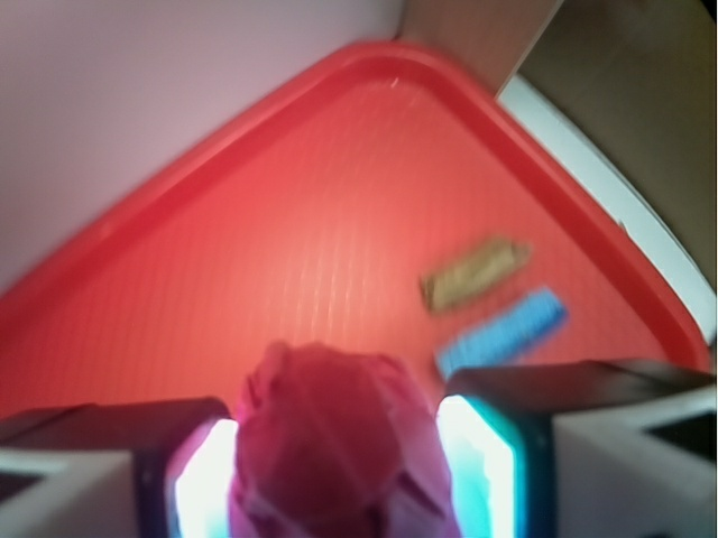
From the lens, the point at 33,253 is about 0.18 m away.
In this image, the depth of the point at 670,173 is roughly 0.20 m.
When the point at 627,211 and the point at 72,211 are compared by camera distance, the farther is the point at 627,211.
